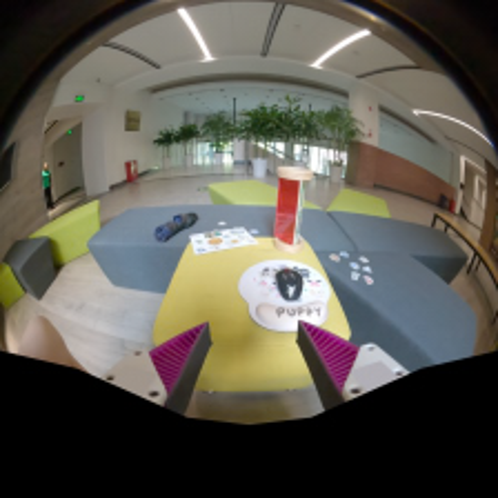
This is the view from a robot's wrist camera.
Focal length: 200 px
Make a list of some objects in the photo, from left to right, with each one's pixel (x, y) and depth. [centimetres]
1. gray bench: [125, 247]; 76.4 cm
2. red fire extinguisher box: [130, 167]; 421.3 cm
3. green potted plant: [165, 138]; 515.4 cm
4. green potted plant: [185, 134]; 514.6 cm
5. green potted plant: [216, 130]; 522.6 cm
6. green bench: [241, 192]; 137.7 cm
7. white plant pot: [259, 165]; 373.6 cm
8. green potted plant: [259, 125]; 328.1 cm
9. white mouse pad: [267, 307]; 38.6 cm
10. black computer mouse: [290, 283]; 42.6 cm
11. white plant pot: [334, 172]; 402.0 cm
12. green potted plant: [341, 125]; 325.5 cm
13. green bench: [352, 201]; 133.2 cm

